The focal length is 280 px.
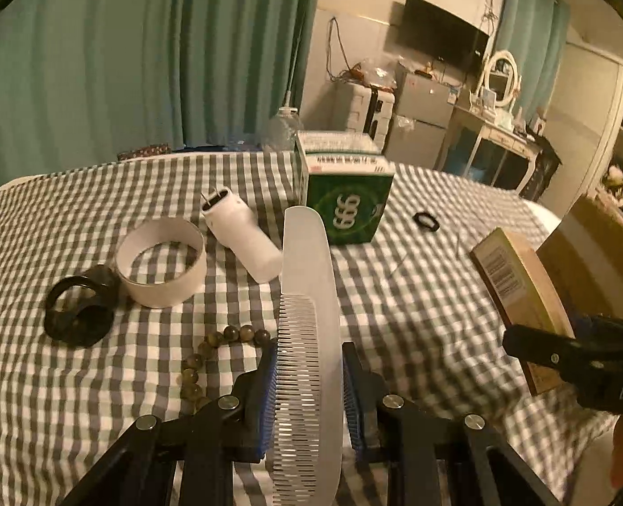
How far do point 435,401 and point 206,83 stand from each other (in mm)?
2011

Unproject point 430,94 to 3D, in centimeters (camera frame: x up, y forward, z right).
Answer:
(96.5, 134.0, 70.0)

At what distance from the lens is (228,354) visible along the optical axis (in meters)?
0.176

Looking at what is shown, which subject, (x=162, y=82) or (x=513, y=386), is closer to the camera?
(x=513, y=386)

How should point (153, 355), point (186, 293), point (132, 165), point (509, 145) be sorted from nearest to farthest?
point (153, 355)
point (186, 293)
point (132, 165)
point (509, 145)

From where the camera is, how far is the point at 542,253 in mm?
285

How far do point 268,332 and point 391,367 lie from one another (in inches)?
3.77

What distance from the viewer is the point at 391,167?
0.224 m

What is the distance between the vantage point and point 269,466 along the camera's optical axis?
0.400ft

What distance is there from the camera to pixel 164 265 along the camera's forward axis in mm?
219

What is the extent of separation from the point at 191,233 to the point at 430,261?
24.0 cm

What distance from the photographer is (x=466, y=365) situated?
0.191 m

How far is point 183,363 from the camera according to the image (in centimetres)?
16.6

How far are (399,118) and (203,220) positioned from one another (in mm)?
1517

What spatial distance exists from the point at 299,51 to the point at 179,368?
1.905 m

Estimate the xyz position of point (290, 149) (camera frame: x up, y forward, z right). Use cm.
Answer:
(54.0, 135.3, -10.6)

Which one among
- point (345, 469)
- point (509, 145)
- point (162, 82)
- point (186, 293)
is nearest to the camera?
point (345, 469)

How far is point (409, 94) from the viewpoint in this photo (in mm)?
1335

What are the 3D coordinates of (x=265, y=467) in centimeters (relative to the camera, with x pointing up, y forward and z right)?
(-12.3, 12.2, -2.7)

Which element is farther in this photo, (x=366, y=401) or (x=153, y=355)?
(x=153, y=355)

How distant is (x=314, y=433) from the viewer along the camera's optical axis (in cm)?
8.8

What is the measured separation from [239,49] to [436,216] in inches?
70.09
